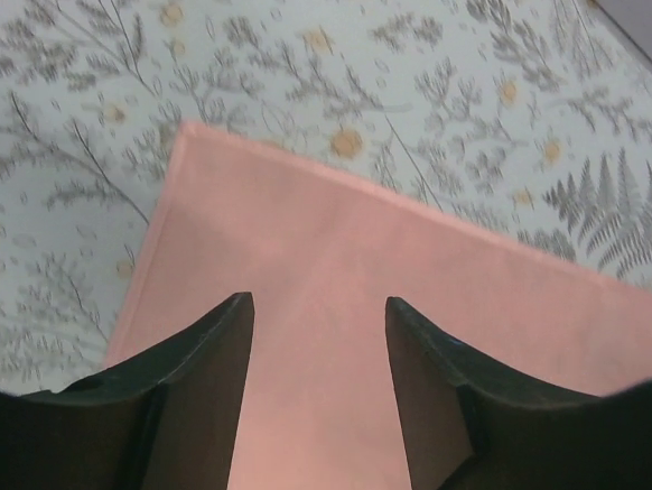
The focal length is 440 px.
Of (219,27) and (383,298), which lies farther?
(383,298)

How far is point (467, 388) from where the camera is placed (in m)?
0.07

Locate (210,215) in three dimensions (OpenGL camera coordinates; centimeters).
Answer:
(-7.1, 1.8, -26.9)

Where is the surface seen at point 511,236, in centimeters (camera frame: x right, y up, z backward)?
(14.0, 0.7, -33.2)

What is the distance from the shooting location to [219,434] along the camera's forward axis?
4.23 inches

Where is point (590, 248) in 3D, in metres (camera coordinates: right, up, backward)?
(0.214, -0.003, -0.355)

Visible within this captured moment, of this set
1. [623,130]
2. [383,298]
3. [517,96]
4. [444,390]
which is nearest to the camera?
[444,390]

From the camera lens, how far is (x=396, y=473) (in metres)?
0.31

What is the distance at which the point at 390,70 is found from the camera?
29.8cm

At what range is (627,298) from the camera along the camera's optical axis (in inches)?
14.53

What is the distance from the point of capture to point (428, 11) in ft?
1.00

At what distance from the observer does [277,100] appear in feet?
0.91

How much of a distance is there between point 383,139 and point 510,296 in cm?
15.4

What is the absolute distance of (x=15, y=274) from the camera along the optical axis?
0.788 feet

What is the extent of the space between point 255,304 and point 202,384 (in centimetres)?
18.9

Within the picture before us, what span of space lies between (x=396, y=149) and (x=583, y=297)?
20.1 cm

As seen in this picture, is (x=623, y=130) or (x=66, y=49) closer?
(x=66, y=49)

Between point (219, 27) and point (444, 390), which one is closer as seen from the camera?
point (444, 390)

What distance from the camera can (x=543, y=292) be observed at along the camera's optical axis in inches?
13.52

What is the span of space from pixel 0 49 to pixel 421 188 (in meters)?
0.26

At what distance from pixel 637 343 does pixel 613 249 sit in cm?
8.8

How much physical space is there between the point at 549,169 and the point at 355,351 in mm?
204

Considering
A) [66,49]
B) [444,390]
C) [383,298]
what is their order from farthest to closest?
[383,298]
[66,49]
[444,390]
